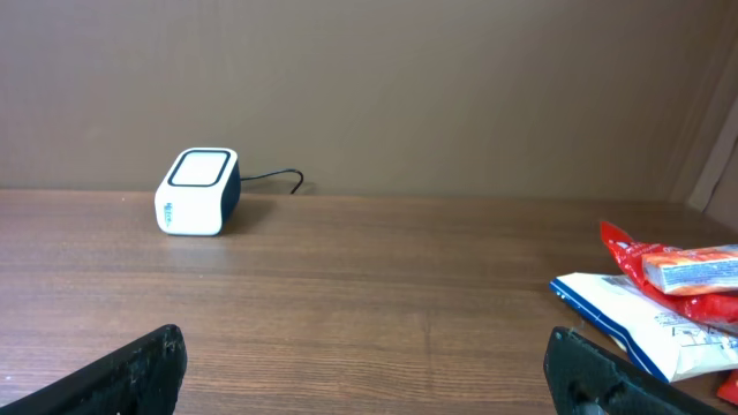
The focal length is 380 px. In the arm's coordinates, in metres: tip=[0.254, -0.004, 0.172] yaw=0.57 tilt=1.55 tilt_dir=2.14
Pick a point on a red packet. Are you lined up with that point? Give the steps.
Red packet: pixel (710, 309)
Going straight down, the gripper lands: below the image
Error right in the image ≈ 0.270 m
Error up in the image ≈ 0.157 m
Image right, in the arm's axes = (cos(yaw), sin(yaw)) = (cos(0.57), sin(0.57)) = (0.842, 0.540)
Image up, in the arm's axes = (-sin(yaw), cos(yaw)) = (-0.540, 0.842)
Move = error right × image right + error up × image up = 0.270 × (0.842, 0.540) + 0.157 × (-0.540, 0.842) = (0.143, 0.278) m
New position = tip + move = (0.254, -0.004) + (0.143, 0.278) = (0.397, 0.274) m
Length of the move = √(0.143² + 0.278²) = 0.313 m
Lined up (within 0.02 m)? 0.313 ≥ 0.02, so no
